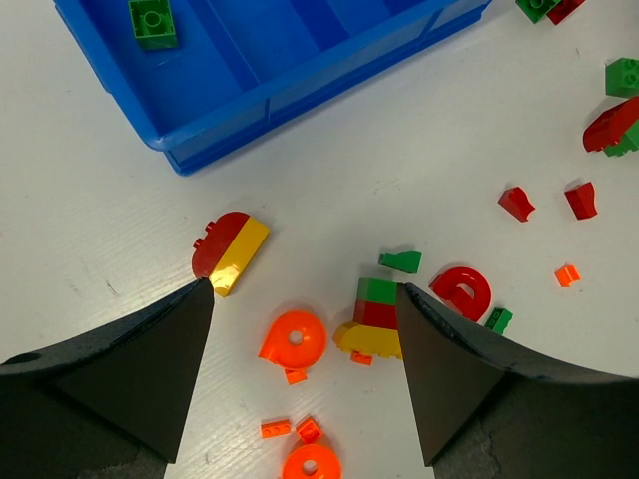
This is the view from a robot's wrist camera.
### If the green brick at 373,289 slid a bit rightward in the camera's view, would the room between it and the gripper become smaller or larger? Answer in JSON.
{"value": "larger"}

### If the image were flipped top-to-bottom, would the green brick at 373,289 lie to the right or left of the green lego at 152,17? Answer in JSON.
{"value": "right"}

### If the image were flipped so that left becomes right, which side of the orange round lego at 324,464 would the green lego at 152,17 be on, right or left? Answer in JSON.
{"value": "right"}

### If the photo were a map with north at the top, would the orange round lego at 324,464 be south of the green lego at 152,17? Answer in JSON.
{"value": "yes"}

